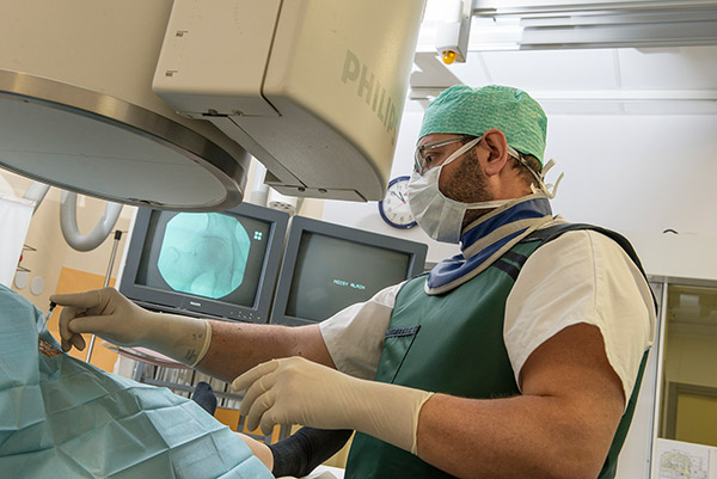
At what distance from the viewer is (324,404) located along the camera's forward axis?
41.0 inches

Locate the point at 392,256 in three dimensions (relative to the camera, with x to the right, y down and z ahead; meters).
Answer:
(0.18, 0.09, 3.41)

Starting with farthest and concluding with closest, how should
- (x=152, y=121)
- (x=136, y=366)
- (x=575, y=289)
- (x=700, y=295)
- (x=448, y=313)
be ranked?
(x=700, y=295)
(x=136, y=366)
(x=448, y=313)
(x=575, y=289)
(x=152, y=121)

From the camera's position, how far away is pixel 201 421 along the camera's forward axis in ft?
3.81

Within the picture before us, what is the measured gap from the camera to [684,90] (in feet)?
12.4

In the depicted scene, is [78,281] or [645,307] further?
[78,281]

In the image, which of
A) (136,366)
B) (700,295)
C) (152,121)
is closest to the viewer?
(152,121)

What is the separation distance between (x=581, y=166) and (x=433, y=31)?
1.36m

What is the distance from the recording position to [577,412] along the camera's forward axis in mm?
975

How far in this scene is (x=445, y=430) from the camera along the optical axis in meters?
0.99

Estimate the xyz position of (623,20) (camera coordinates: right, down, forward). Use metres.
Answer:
(1.07, -0.88, 2.62)

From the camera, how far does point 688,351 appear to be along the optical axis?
3600 mm

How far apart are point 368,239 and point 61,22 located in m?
2.71

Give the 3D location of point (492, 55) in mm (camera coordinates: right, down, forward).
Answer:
(779, -1066, 3756)

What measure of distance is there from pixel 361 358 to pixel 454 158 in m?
0.54

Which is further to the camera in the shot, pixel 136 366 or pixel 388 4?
pixel 136 366

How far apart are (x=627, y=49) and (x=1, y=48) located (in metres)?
3.42

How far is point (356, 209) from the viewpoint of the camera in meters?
4.47

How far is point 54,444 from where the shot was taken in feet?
2.89

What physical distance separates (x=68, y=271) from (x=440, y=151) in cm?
309

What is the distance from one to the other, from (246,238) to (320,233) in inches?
14.9

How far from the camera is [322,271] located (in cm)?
332
